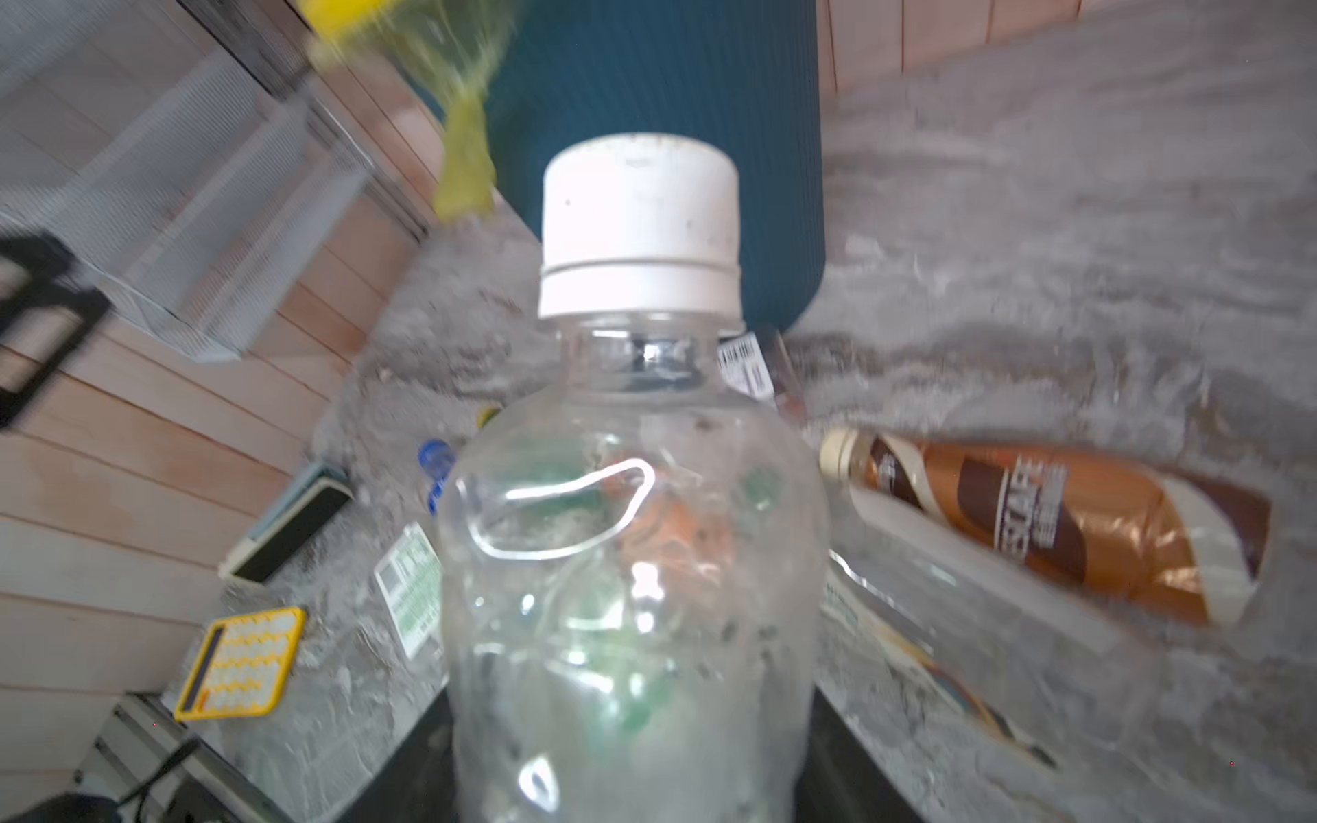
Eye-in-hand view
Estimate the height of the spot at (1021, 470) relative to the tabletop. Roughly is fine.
about 0.06 metres

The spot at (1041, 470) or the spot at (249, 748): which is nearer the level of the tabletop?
the spot at (249, 748)

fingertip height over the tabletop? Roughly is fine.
about 0.21 metres

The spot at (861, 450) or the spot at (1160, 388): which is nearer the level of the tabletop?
the spot at (1160, 388)

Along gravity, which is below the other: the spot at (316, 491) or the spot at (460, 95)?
the spot at (316, 491)

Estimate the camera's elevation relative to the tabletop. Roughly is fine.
about 0.30 metres

